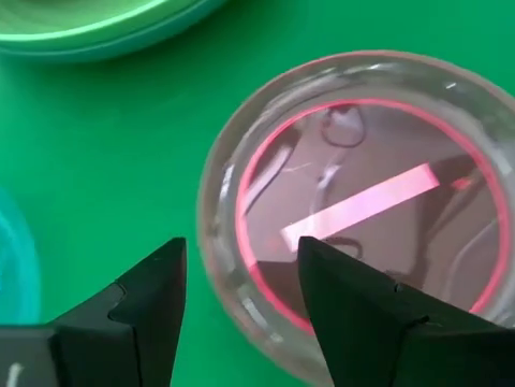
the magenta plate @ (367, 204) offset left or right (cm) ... right by 6.5
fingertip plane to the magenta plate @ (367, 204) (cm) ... 5.6
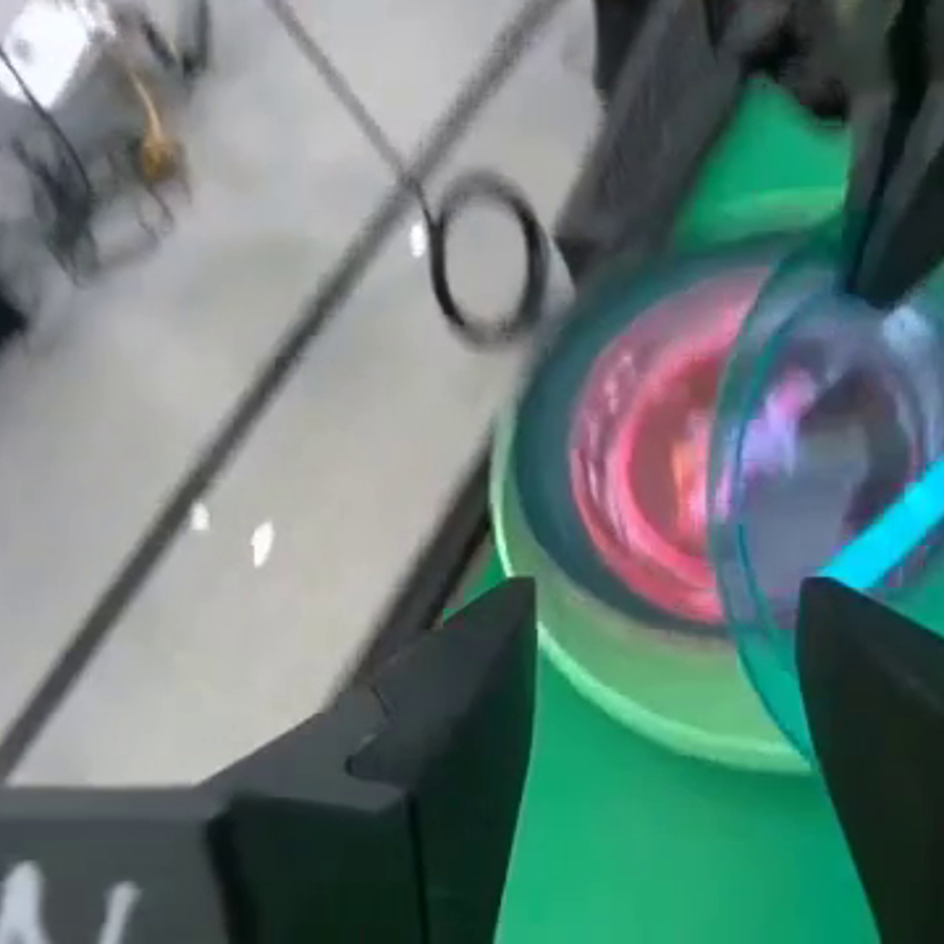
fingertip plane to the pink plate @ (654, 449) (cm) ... 24.5
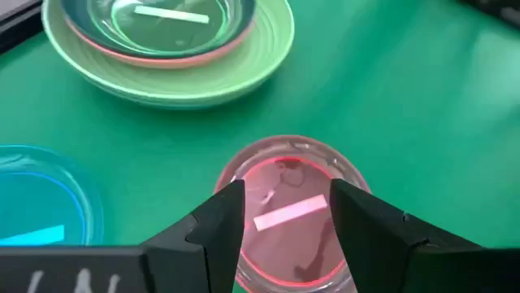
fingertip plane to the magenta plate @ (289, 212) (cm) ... 11.4
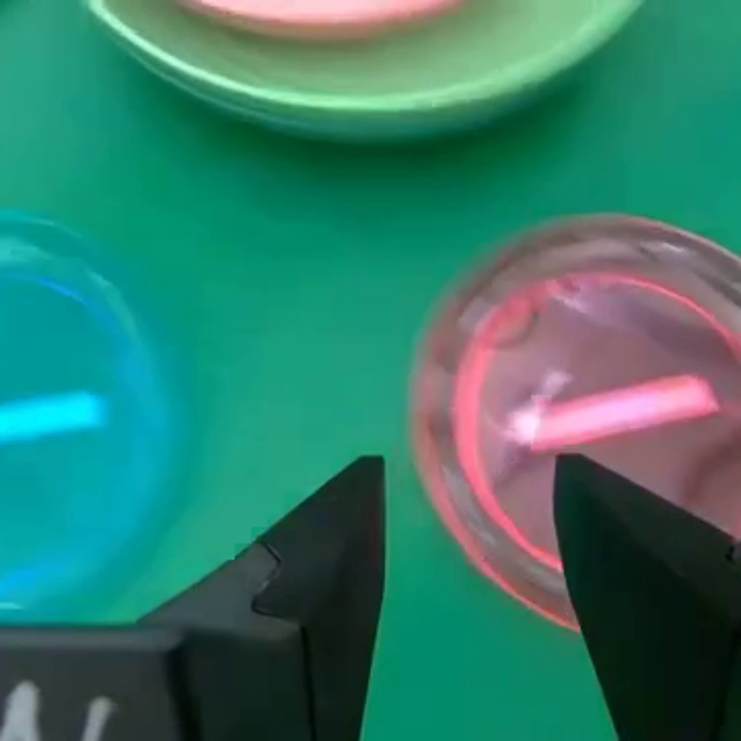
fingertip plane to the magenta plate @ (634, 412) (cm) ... 13.3
